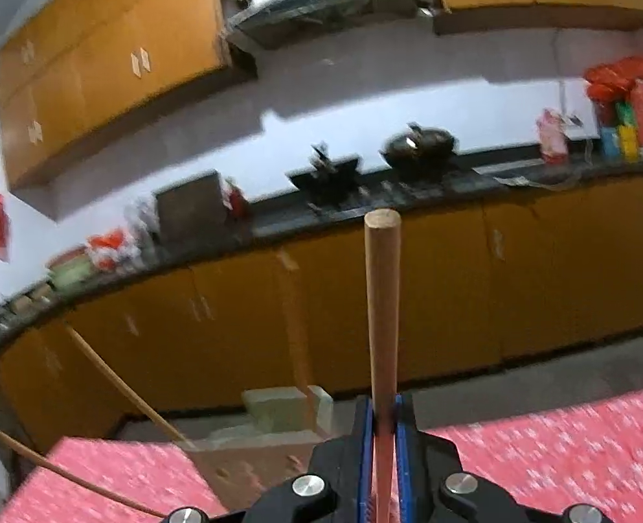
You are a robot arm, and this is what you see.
Query: Can you tell how far point <633, 266> is from the camera?
Result: 1.21 metres.
Query: As seen in the photo, which lies farther from the camera: point <616, 364> or point <533, 20>?
Result: Point <533, 20>.
Query: How far from the camera would you say point <520, 368> is?
Result: 1.44 metres.
Query: From where this photo was taken, how far away is point <409, 282>?
Result: 1.40 metres.
